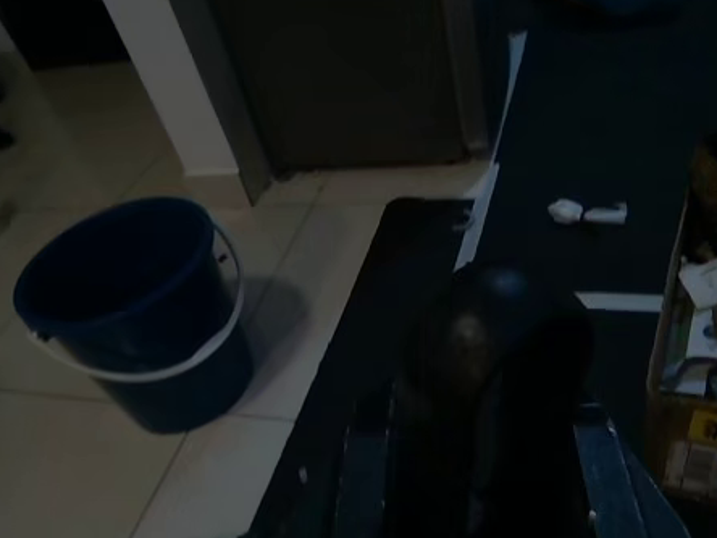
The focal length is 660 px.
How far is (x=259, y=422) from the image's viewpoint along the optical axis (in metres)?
0.890

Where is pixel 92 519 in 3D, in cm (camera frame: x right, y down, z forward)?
(-33.8, 31.9, 83.7)

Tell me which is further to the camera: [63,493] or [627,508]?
[63,493]

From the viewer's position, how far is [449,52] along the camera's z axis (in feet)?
3.600

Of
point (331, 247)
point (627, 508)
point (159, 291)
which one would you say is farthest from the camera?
point (331, 247)

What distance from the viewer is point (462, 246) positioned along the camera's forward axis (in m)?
1.053

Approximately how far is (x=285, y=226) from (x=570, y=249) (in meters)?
0.525

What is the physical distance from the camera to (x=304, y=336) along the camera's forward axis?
98.9 cm

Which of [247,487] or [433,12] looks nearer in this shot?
[247,487]

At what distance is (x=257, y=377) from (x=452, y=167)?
22.10 inches

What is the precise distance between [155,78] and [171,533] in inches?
30.02

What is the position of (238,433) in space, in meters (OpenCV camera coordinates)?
(-0.163, 0.224, 0.885)

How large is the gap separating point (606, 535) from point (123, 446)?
94.4 centimetres

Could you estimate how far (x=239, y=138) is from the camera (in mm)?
1255

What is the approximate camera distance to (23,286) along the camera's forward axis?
0.835 metres

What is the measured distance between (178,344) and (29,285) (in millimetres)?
208

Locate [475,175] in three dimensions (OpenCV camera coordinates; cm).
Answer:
(21.7, -17.3, 120.1)

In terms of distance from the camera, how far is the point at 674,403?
56.9 centimetres

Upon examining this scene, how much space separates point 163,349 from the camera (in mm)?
811

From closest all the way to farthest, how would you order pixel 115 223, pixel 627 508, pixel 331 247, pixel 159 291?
1. pixel 627 508
2. pixel 159 291
3. pixel 115 223
4. pixel 331 247

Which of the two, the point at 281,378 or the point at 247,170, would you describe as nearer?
the point at 281,378

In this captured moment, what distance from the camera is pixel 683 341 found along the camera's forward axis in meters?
0.702

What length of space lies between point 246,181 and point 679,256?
0.823 metres
